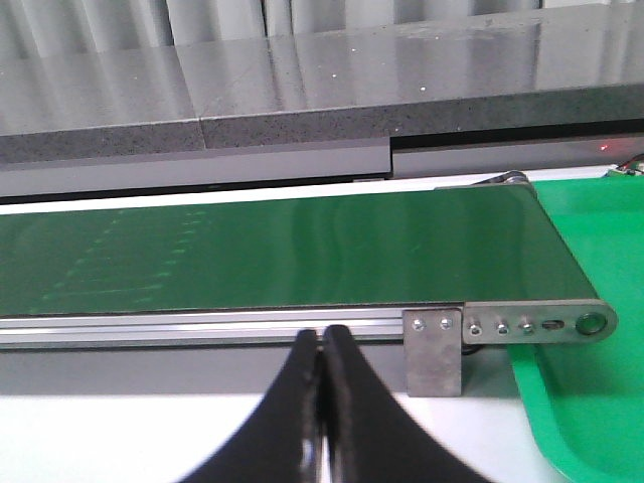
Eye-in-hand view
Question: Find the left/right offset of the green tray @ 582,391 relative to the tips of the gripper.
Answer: 15.5 cm to the right.

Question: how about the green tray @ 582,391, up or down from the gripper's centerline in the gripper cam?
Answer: Down.

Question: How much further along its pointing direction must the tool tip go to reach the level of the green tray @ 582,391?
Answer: 15.3 cm.

